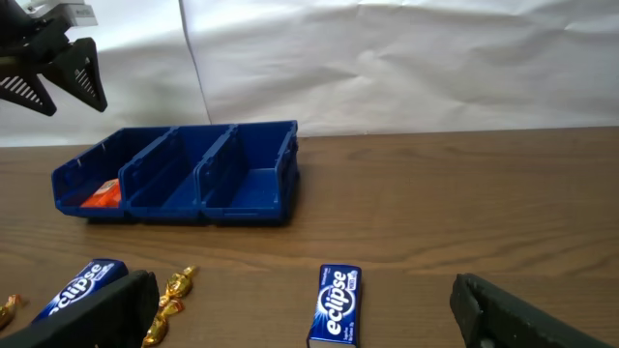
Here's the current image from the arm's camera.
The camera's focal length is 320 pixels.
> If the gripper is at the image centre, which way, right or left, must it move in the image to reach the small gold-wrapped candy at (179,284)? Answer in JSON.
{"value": "left"}
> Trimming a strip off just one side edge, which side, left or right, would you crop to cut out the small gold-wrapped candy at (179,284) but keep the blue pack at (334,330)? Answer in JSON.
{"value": "left"}
